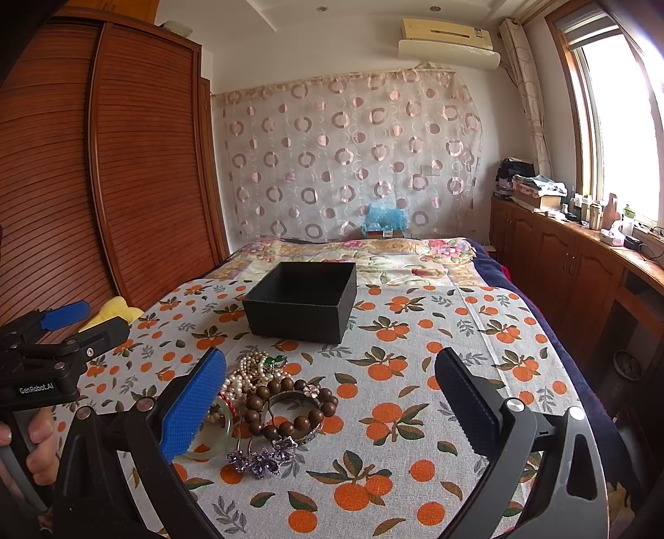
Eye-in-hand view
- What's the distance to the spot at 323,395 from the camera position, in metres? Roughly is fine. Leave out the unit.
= 0.22
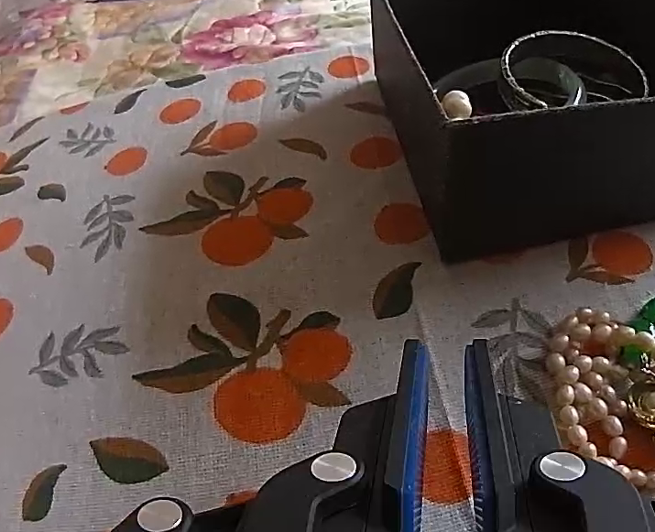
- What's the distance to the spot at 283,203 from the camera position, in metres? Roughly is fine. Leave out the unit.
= 0.21
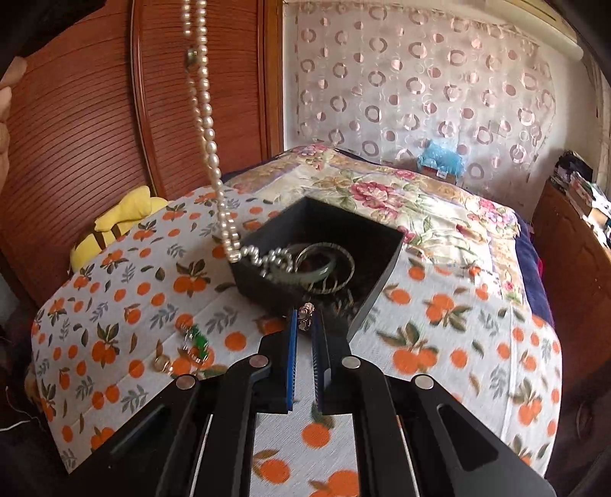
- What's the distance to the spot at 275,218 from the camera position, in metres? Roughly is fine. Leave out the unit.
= 0.25
